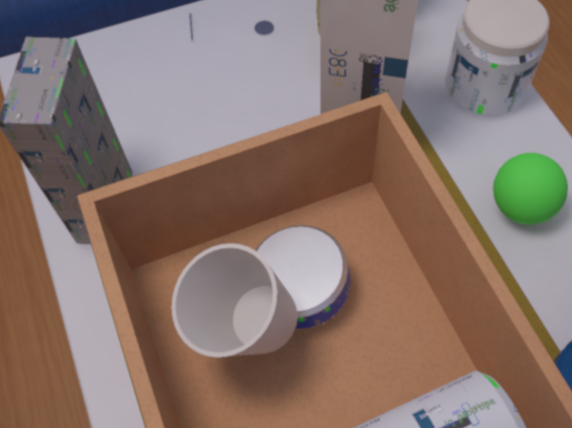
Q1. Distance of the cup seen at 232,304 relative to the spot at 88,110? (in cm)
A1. They're about 19cm apart.

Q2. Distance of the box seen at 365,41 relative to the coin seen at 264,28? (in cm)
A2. They're about 26cm apart.

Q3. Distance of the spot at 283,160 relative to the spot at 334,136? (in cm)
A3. They're about 5cm apart.

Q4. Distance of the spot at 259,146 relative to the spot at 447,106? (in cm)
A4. They're about 26cm apart.

